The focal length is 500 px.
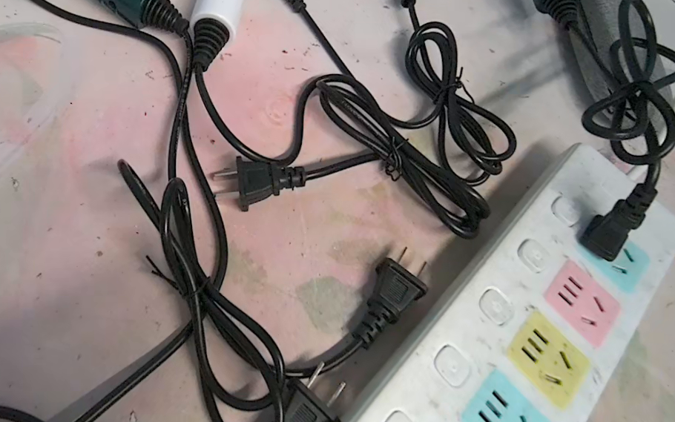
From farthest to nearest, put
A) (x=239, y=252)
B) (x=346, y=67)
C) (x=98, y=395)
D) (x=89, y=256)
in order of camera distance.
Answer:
1. (x=346, y=67)
2. (x=239, y=252)
3. (x=89, y=256)
4. (x=98, y=395)

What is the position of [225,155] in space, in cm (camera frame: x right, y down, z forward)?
(-6.9, -3.1, 29.4)

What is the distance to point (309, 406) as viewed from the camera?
9.43 inches

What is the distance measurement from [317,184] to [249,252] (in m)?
0.06

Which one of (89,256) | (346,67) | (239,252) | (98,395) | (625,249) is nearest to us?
(98,395)

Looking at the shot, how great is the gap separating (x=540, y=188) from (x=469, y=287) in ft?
0.29

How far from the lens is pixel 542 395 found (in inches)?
10.48

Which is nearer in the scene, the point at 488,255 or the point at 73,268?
the point at 73,268

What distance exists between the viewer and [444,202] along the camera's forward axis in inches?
13.17

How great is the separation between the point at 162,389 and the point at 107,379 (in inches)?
1.04

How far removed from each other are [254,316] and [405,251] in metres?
0.10

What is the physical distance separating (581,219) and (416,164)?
96 millimetres

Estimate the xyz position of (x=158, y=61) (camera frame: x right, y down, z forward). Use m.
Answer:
(-0.118, -0.091, 0.305)

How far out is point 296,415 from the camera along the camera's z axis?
238mm

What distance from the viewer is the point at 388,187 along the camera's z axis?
32.5 cm

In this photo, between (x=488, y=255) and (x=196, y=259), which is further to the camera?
(x=488, y=255)

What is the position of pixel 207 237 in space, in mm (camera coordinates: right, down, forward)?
(-73, 14, 270)

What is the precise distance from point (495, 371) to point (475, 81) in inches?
8.19

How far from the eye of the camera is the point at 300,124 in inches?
12.50

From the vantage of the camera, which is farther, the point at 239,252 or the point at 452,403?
the point at 239,252

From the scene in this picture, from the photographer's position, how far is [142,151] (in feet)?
0.91

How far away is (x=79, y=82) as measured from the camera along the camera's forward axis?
0.918 ft

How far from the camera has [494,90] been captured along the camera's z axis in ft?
1.29
